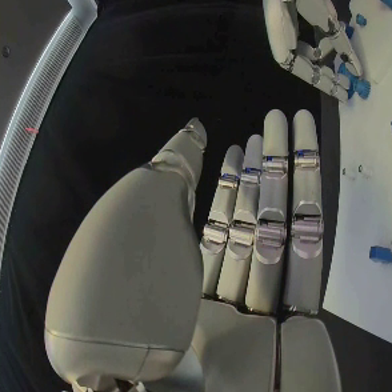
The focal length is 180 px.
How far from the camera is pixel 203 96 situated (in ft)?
2.124

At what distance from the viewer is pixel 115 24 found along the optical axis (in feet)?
3.040

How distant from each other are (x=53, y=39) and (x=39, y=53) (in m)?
0.145

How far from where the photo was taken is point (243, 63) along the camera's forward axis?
25.71 inches

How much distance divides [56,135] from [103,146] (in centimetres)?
39.2

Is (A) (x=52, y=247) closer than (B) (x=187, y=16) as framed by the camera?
Yes

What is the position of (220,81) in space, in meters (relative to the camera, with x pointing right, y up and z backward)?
(0.100, 0.354, -0.650)

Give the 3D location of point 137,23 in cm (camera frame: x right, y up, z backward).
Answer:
(-33.5, 83.9, -86.4)

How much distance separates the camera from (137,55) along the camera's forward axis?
2.561ft

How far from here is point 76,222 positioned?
63.0 cm

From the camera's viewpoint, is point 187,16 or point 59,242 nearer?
point 59,242

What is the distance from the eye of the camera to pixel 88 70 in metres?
0.853

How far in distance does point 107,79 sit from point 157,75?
30.2 centimetres

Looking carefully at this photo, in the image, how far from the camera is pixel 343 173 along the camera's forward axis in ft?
0.749

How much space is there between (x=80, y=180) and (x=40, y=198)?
30.3 centimetres

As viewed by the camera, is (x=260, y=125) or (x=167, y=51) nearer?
(x=260, y=125)

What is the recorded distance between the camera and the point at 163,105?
2.199 ft

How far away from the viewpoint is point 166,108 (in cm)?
66.5

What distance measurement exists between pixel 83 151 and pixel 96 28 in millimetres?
899

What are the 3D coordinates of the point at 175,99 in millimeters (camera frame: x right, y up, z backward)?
(-78, 304, -668)

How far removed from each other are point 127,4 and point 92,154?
102.2 cm
